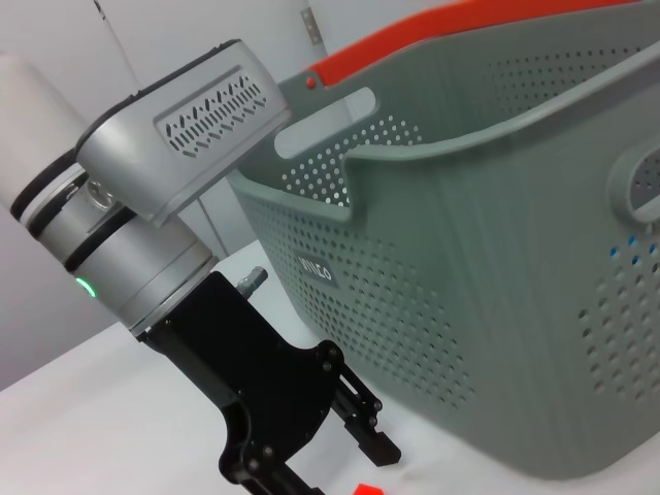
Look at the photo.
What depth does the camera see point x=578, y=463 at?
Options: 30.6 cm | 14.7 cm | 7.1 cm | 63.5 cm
30.6 cm

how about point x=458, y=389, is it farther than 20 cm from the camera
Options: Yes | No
Yes

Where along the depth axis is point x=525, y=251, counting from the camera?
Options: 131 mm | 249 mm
249 mm

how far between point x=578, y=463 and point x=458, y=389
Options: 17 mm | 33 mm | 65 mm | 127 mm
65 mm

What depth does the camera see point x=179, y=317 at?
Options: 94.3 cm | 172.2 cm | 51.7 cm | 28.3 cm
28.3 cm

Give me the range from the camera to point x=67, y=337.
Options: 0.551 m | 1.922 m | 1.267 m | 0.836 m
0.836 m

